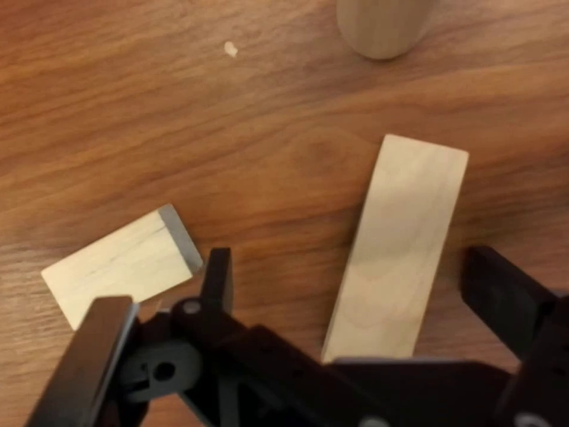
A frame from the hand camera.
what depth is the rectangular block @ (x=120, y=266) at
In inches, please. Approx. 6.9 in.
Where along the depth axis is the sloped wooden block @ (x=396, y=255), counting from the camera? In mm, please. Approx. 162 mm.
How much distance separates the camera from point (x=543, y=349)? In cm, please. Approx. 9.2 cm.
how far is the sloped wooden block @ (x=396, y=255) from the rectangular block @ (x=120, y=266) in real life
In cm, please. Approx. 10.8 cm.
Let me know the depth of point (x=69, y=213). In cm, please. Approx. 19.0 cm.
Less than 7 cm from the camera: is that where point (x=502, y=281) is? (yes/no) No.
